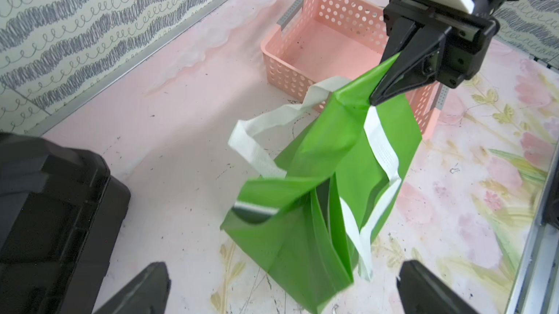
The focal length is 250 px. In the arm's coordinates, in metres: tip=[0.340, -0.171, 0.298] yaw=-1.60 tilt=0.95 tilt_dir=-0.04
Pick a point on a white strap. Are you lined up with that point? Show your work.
White strap: at (386, 157)
Going straight down, the gripper lands at: (281, 273)
Gap right in the image ≈ 0.121 m
Gap up in the image ≈ 0.112 m
Image right, in the arm's axes = (cos(yaw), sin(yaw)) = (cos(-1.60), sin(-1.60)) = (-0.029, -1.000)
Image up, in the arm's axes = (-sin(yaw), cos(yaw)) = (1.000, -0.029)
Move = gap right × image right + gap up × image up = 0.121 × (-0.029, -1.000) + 0.112 × (1.000, -0.029) = (0.108, -0.124) m
New position = tip + move = (0.340, -0.171) + (0.108, -0.124) = (0.448, -0.295) m
Distance to move = √(0.108² + (-0.124)²) = 0.164 m
Lined up (within 0.02 m)? 0.164 ≥ 0.02, so no
